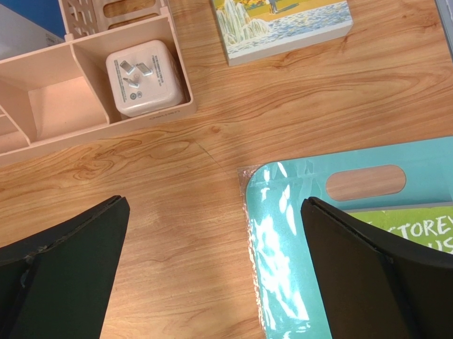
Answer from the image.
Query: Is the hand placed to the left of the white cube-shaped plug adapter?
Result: Nope
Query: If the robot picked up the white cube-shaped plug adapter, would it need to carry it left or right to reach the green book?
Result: Right
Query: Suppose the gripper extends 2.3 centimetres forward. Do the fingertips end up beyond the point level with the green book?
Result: Nope
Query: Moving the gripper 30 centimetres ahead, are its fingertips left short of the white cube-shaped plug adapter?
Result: Nope
